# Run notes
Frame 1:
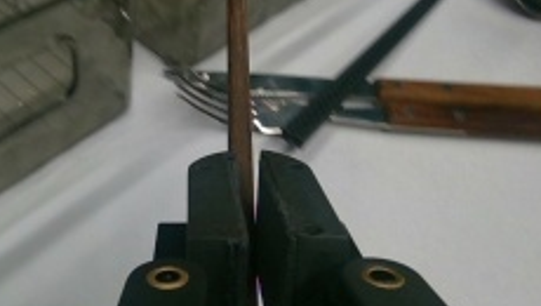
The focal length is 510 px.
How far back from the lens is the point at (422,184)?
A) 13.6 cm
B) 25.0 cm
B
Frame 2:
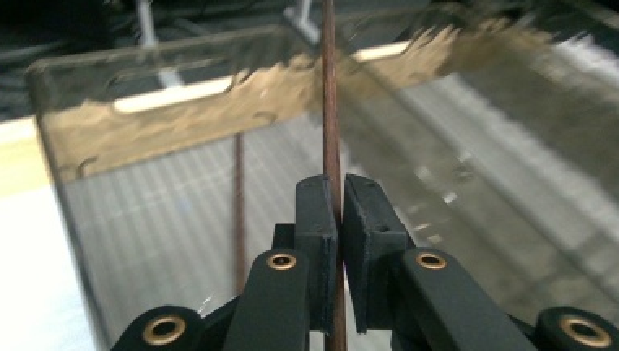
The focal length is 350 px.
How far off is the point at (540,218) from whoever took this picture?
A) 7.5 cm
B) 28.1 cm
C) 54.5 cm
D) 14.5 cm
B
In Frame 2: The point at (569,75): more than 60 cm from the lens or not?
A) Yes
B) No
B
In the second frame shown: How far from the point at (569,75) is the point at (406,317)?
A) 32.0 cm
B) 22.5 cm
A
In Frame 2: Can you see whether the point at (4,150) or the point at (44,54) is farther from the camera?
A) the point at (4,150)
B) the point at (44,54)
B
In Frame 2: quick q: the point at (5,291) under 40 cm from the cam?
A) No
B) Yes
B
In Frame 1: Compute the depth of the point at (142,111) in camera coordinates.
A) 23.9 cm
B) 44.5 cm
A
